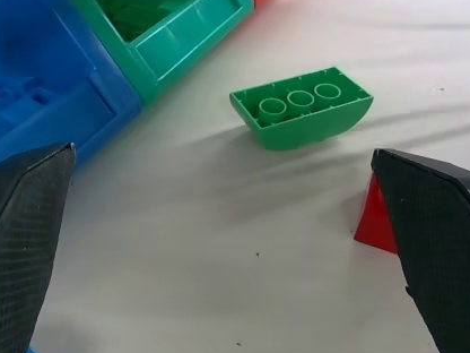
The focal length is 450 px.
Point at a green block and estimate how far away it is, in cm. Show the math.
Location: (292, 113)
Edge pixels: (248, 124), (368, 94)
Apparent size = sqrt((368 - 248)^2 + (124 - 94)^2) = 124 px
Real size ≈ 5.7 cm
Depth = focal length * real size / apparent size = 450 * 5.7 / 124 = 20.7 cm
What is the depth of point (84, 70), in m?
0.189
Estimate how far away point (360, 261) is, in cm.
16.2
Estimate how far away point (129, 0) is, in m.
0.305
